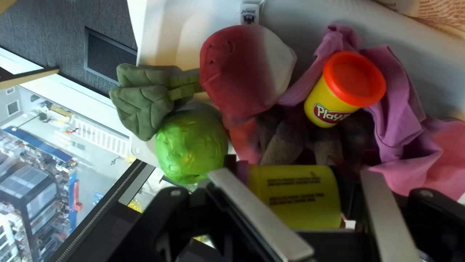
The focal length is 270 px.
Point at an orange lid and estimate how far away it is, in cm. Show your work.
Location: (354, 78)
Endpoints: (331, 56), (376, 101)
Size in pixels = sqrt((376 - 331)^2 + (101 - 56)^2) = 64 px
Physical size ≈ 5.0 cm
Depth = focal length * physical size / size in pixels = 270 * 5.0 / 64 = 21.1 cm
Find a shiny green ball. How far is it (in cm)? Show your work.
Location: (192, 146)
Endpoints: (158, 161), (223, 126)
Size in pixels = sqrt((223 - 158)^2 + (161 - 126)^2) = 74 px
Physical size ≈ 7.6 cm
Depth = focal length * physical size / size in pixels = 270 * 7.6 / 74 = 27.7 cm
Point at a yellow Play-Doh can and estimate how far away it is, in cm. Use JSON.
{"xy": [294, 196], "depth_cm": 13.1}
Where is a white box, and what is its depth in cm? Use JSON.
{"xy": [312, 32], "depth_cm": 23.0}
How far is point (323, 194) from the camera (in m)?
0.133
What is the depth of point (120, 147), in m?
1.724
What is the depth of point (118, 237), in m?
0.990
